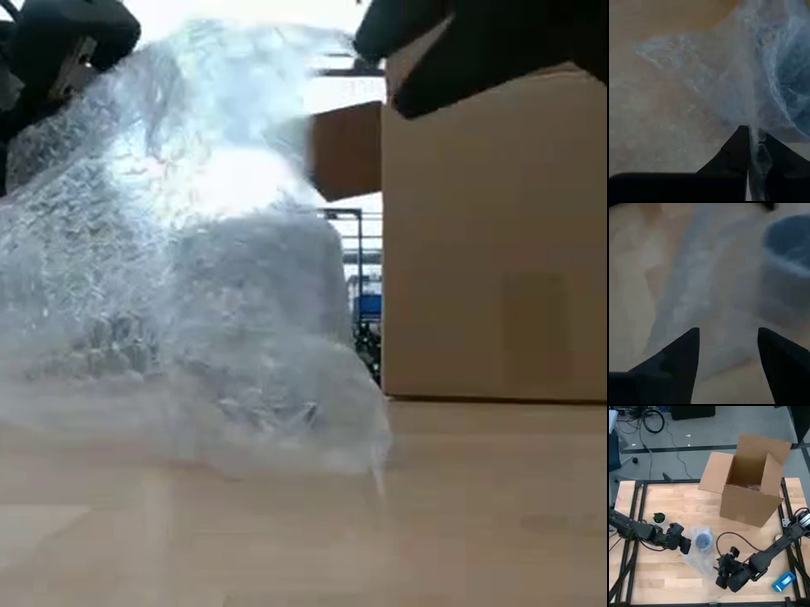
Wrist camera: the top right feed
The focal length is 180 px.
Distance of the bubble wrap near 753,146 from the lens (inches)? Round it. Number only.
3
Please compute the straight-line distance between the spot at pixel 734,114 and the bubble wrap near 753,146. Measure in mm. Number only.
117
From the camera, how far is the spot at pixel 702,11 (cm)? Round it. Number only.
24
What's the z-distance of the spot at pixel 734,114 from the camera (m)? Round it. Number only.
0.20
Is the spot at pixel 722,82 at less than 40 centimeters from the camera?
yes
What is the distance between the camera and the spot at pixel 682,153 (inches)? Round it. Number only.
7
